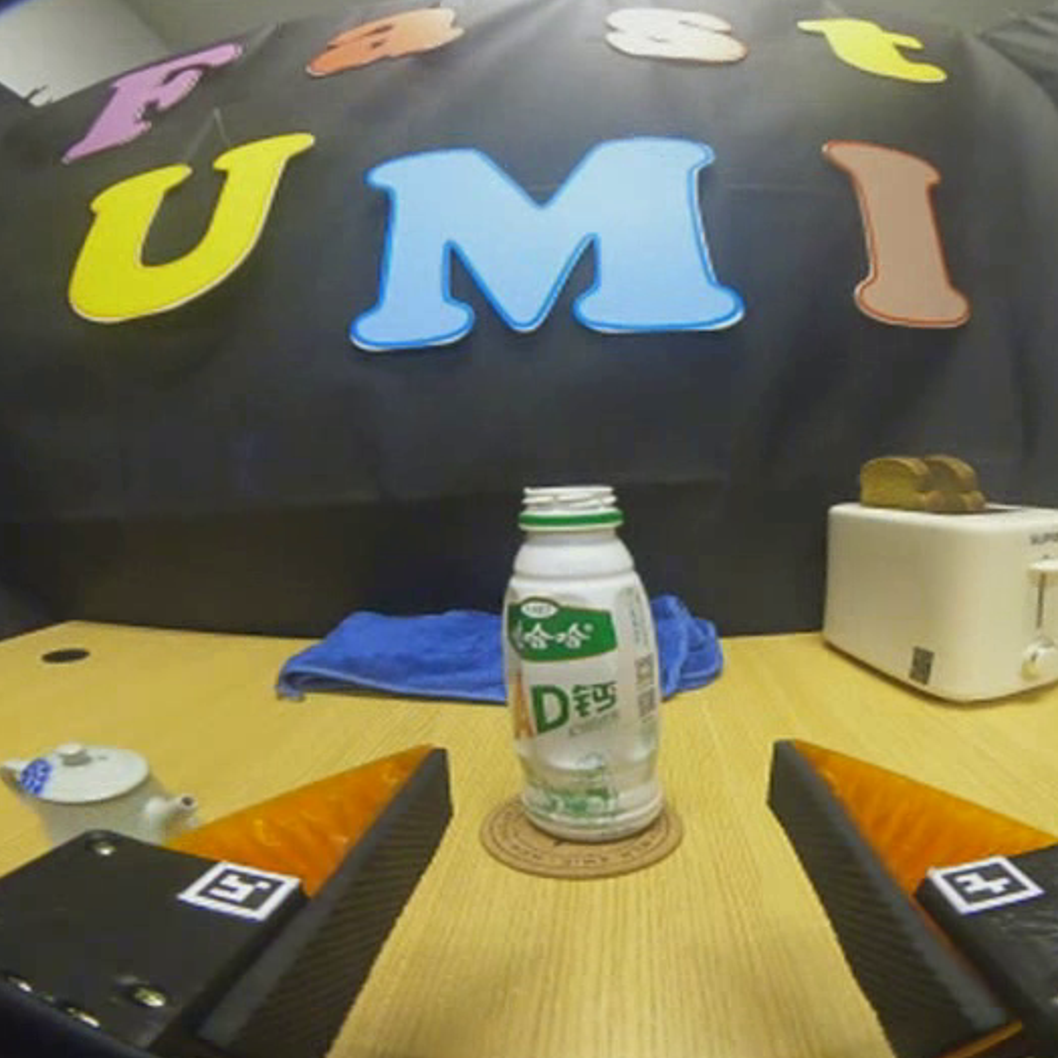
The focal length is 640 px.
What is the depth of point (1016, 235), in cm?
61.9
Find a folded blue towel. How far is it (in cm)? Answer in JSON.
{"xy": [463, 653], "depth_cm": 52.1}
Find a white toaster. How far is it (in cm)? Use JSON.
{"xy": [951, 600], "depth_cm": 41.2}
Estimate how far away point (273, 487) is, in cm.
59.4
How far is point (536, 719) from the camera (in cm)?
26.0
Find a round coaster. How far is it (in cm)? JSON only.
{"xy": [568, 859], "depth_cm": 24.9}
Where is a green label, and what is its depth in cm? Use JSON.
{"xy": [562, 635], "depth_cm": 25.0}
